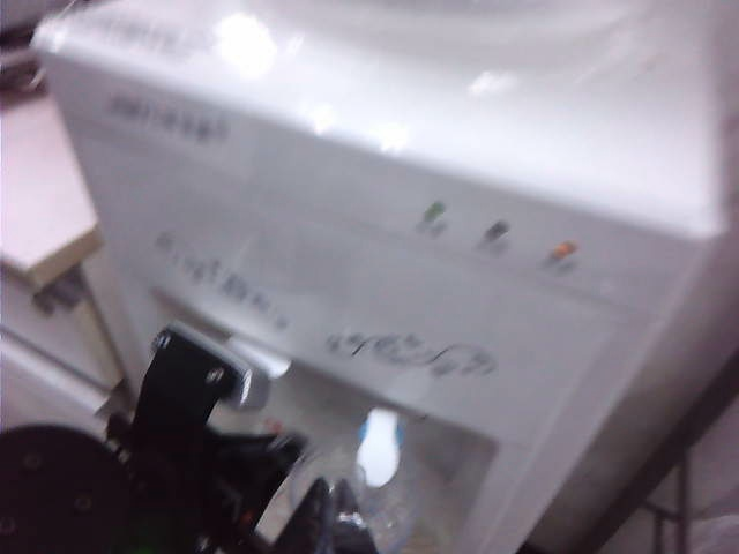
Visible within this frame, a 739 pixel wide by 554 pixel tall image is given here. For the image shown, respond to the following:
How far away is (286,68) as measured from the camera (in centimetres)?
22.3

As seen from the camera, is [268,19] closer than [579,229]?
No

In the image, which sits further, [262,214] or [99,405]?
[99,405]

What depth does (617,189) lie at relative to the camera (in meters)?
0.172

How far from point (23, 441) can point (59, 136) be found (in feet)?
1.491

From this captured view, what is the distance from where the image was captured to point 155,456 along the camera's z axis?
28.0 centimetres

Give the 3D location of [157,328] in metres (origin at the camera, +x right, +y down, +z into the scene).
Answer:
(-0.148, 0.036, 0.357)

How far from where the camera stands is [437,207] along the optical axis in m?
0.196

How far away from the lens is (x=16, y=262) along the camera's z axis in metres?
0.417

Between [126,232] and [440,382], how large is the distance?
0.642ft

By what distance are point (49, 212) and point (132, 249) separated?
212 mm

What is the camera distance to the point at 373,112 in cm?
20.0

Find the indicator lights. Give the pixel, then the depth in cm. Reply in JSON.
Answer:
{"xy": [495, 234], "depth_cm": 19.2}

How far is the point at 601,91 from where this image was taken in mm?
225

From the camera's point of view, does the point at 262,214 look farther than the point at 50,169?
No

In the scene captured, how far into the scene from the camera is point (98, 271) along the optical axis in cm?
47.1

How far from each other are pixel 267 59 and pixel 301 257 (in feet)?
0.288

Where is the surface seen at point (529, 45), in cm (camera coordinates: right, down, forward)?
(6.7, -10.0, 22.9)
